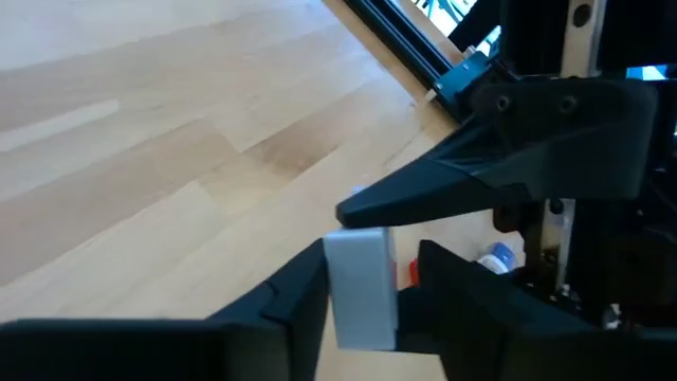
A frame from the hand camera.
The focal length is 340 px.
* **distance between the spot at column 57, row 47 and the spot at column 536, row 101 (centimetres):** 34.5
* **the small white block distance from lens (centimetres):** 9.2
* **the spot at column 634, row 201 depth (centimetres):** 11.1
